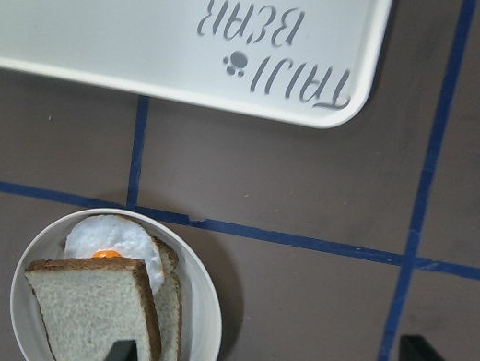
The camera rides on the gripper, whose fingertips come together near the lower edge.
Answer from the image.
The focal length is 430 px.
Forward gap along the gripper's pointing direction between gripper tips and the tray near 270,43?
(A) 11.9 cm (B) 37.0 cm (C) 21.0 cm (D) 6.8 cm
(C) 21.0 cm

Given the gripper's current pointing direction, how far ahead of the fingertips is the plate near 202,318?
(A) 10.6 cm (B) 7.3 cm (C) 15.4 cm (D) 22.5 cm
(D) 22.5 cm

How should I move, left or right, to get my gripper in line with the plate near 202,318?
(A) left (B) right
(A) left

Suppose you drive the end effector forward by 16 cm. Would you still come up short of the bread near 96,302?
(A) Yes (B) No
(A) Yes

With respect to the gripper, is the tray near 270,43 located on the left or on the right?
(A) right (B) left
(A) right

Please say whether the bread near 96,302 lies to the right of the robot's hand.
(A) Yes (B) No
(B) No

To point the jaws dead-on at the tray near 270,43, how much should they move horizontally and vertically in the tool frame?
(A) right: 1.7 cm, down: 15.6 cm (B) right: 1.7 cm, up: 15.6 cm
(B) right: 1.7 cm, up: 15.6 cm

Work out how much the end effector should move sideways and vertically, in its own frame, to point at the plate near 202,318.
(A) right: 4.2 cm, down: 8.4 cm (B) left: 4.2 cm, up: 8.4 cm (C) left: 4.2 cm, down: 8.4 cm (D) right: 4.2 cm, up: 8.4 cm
(C) left: 4.2 cm, down: 8.4 cm

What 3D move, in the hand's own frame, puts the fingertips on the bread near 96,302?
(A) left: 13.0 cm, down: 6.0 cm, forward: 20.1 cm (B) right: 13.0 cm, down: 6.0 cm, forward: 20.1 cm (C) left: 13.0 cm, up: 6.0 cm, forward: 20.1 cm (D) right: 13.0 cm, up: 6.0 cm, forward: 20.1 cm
(A) left: 13.0 cm, down: 6.0 cm, forward: 20.1 cm

